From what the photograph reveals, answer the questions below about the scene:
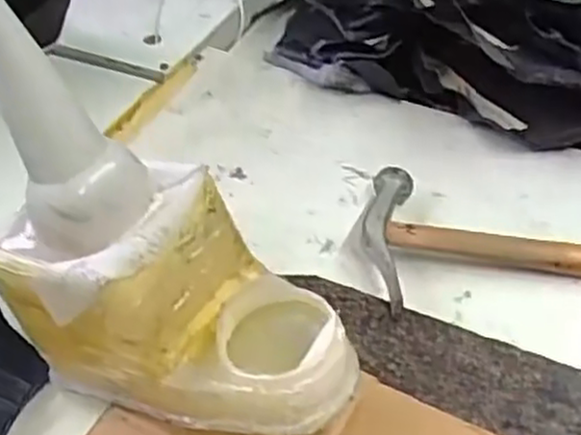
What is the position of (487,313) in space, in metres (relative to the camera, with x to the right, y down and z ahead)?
(0.144, 0.071, 0.547)

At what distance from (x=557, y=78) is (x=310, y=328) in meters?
0.323

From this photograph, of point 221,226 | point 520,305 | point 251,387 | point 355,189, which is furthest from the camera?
point 355,189

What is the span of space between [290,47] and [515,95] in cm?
26.5

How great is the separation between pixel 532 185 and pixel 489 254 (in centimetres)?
10.2

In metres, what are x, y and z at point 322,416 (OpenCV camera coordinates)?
(0.018, 0.111, 0.420)

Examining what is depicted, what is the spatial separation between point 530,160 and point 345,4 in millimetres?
272

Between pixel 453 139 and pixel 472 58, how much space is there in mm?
77

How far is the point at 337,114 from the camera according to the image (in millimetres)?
720

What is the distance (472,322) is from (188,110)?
35.5 cm

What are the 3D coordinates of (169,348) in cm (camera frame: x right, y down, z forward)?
(-6.8, 7.4, 42.8)

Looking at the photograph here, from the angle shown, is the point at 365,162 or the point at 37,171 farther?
the point at 365,162

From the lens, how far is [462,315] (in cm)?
55.2

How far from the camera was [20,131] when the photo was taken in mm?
402

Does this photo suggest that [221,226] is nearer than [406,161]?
Yes

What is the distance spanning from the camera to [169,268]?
41.7 cm

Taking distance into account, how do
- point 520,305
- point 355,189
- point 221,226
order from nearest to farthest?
point 221,226, point 520,305, point 355,189

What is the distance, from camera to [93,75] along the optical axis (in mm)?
806

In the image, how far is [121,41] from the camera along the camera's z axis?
823 mm

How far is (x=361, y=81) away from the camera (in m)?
0.720

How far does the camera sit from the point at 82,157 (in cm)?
41.4

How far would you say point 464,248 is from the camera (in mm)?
570

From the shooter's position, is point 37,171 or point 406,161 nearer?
point 37,171
